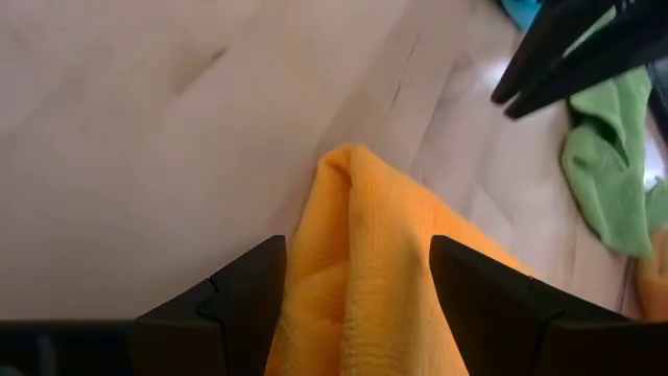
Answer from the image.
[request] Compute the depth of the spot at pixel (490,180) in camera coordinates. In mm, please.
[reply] 210
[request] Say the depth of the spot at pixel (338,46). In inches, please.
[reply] 6.0
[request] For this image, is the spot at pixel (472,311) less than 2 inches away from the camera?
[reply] no
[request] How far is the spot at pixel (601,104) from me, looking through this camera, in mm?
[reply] 314
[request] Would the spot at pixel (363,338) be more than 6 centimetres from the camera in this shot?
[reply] yes
